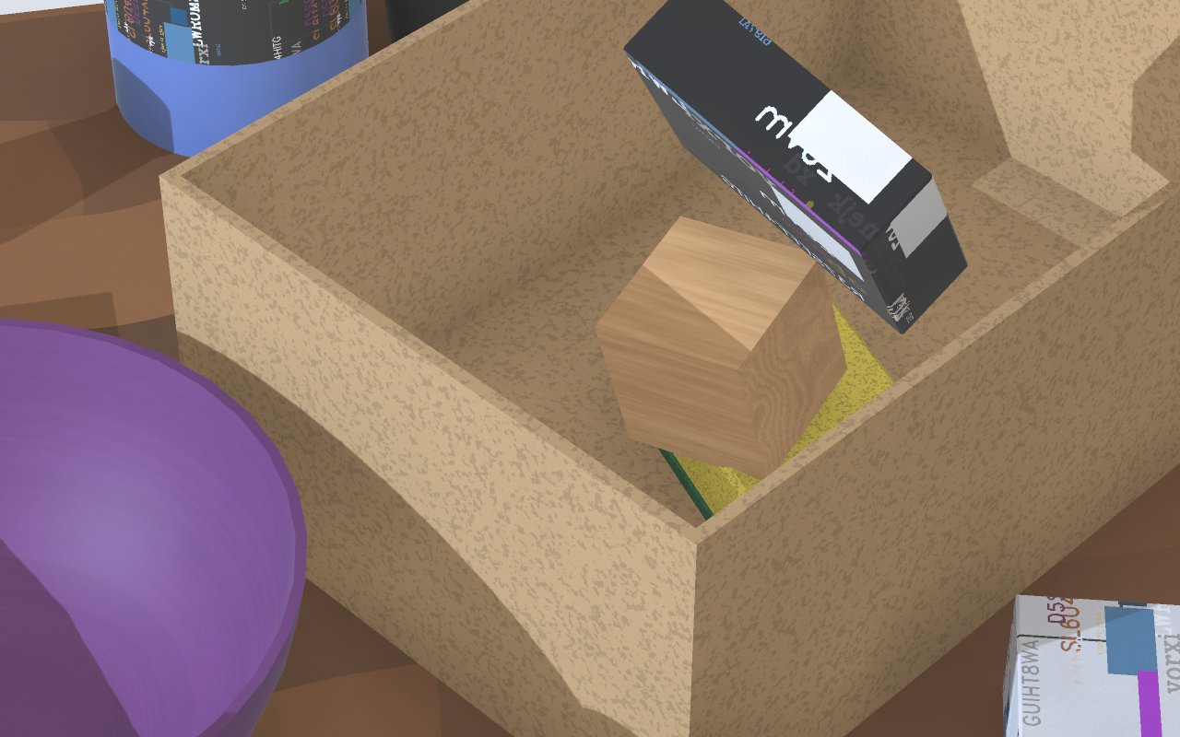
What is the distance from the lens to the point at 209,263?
833 mm

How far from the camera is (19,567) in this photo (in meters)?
0.87

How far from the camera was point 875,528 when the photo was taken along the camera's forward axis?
791 millimetres

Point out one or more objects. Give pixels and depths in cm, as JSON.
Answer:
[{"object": "box", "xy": [800, 157], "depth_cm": 78.5}]

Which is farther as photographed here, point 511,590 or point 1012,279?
point 1012,279

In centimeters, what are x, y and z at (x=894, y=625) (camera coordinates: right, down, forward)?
(8.3, 7.0, 82.8)

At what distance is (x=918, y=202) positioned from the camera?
0.78 m

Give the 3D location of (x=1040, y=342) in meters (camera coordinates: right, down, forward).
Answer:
(0.119, -0.007, 0.809)

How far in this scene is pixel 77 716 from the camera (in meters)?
0.84

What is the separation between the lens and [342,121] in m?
0.87

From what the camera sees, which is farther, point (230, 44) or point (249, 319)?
point (230, 44)

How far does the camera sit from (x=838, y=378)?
0.89 meters

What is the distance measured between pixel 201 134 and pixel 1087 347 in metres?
0.33

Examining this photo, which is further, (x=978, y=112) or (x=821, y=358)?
(x=978, y=112)

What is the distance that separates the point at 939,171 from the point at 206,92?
0.24 meters

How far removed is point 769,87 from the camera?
2.602 feet

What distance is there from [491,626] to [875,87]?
1.037 feet

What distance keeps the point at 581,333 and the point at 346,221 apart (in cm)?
10.1
